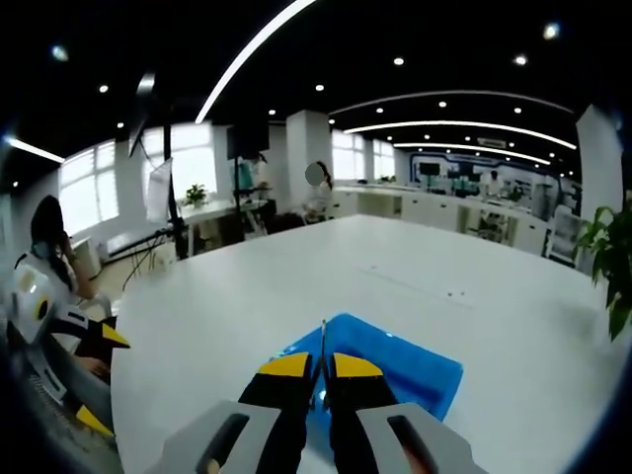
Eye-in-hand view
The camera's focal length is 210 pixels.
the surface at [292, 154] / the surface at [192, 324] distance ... 4.54 m
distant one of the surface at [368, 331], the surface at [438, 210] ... The surface at [438, 210]
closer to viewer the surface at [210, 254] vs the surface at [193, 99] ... The surface at [210, 254]
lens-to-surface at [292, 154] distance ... 4.19 m
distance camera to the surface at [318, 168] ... 2.04 m
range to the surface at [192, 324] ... 0.31 m
